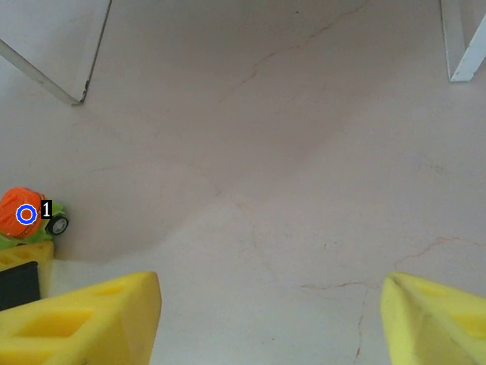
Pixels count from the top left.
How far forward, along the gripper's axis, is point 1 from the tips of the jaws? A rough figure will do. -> 11 centimeters
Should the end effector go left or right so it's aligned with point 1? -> left
